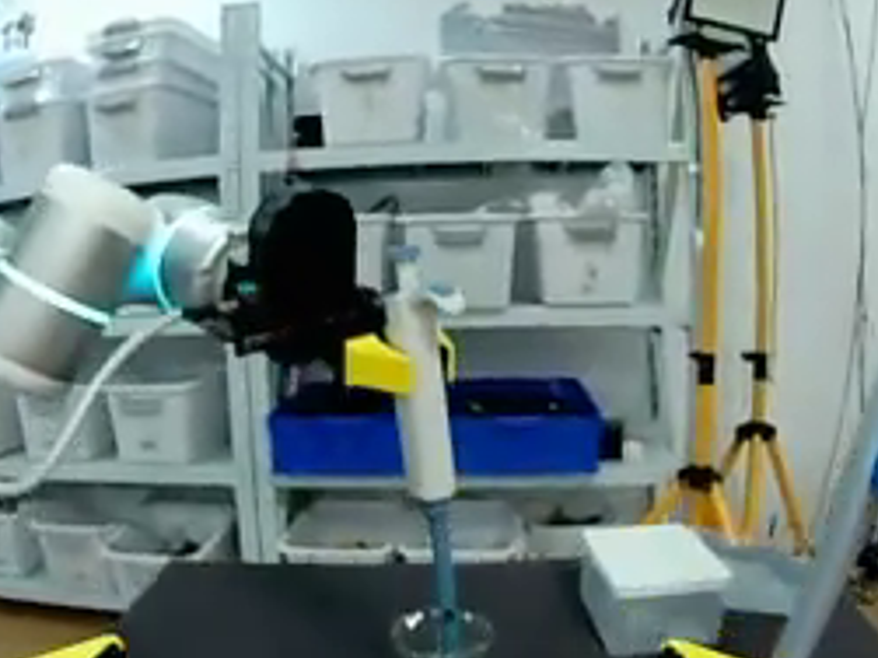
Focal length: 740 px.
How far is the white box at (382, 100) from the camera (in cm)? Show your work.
Physical size ≈ 26.6 cm
Endpoints: (318, 105), (423, 97)
Size in the image = √((423 - 318)² + (105 - 97)²) = 105 px
Depth = focal length · physical size / size in the image = 740 · 26.6 / 105 = 187.5 cm
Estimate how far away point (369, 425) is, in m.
1.83
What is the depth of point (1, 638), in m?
1.97
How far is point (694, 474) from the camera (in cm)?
172.6
